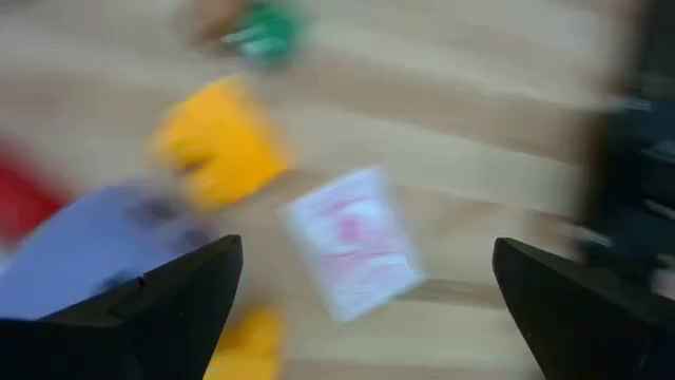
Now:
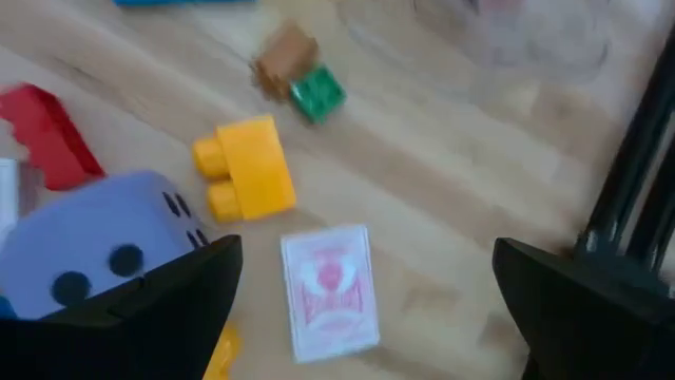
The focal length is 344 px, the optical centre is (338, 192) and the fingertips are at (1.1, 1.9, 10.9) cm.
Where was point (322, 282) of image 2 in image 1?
[342, 236]
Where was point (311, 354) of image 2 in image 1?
[354, 309]
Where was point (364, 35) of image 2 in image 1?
out of view
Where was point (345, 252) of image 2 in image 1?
[358, 200]
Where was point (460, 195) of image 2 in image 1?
[465, 97]
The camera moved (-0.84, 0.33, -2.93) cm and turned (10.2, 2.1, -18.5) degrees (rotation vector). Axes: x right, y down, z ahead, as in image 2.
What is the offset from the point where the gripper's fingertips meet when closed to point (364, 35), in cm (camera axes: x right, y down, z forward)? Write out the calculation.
Match in image 1: out of view, so can't triangulate
Depth by eye ≈ 27.7 cm
Right of the camera = (x - centre x) * depth / focal length = (364 - 338) * 27.7 / 344 = 2.1 cm
Down from the camera = (y - centre y) * depth / focal length = (35 - 192) * 27.7 / 344 = -12.6 cm
Offset = (right, down, depth) - fingertips = (2.1, -12.6, 27.7) - (1.1, 1.9, 10.9) = (1.0, -14.5, 16.8) cm
Between the fingers? no
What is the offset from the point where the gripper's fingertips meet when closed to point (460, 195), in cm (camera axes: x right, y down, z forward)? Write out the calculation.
Match in image 1: (465, 97)
Lens distortion: small
Without the rotation = (465, 97) rotated by (-10.2, -2.1, 18.5) degrees = (461, 201)
Disparity in y = 201 - 195 = 6 px, too small to triangulate
Depth by eye ≈ 29.7 cm
Right of the camera = (x - centre x) * depth / focal length = (460 - 338) * 29.7 / 344 = 10.5 cm
Down from the camera = (y - centre y) * depth / focal length = (195 - 192) * 29.7 / 344 = 0.3 cm
Offset = (right, down, depth) - fingertips = (10.5, 0.3, 29.7) - (1.1, 1.9, 10.9) = (9.4, -1.6, 18.8) cm
Between the fingers? no
